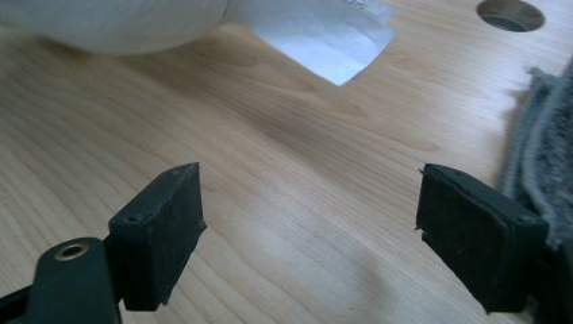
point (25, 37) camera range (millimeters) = 244
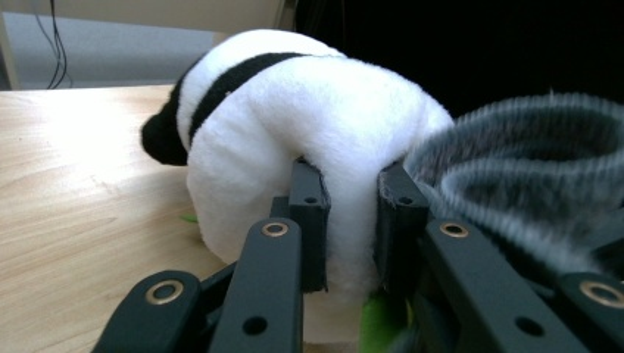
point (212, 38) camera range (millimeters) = 1714
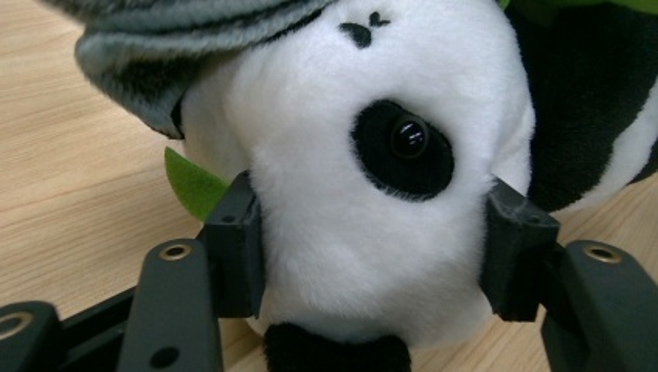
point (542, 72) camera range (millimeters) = 91
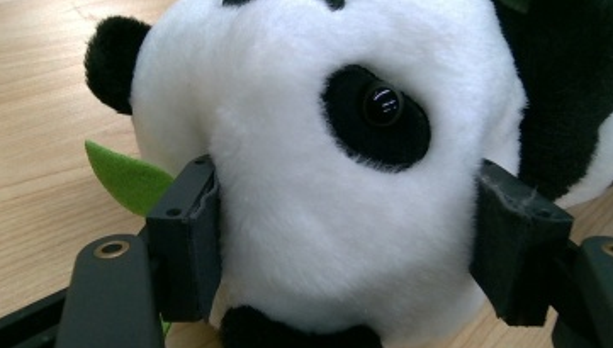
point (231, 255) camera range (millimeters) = 80
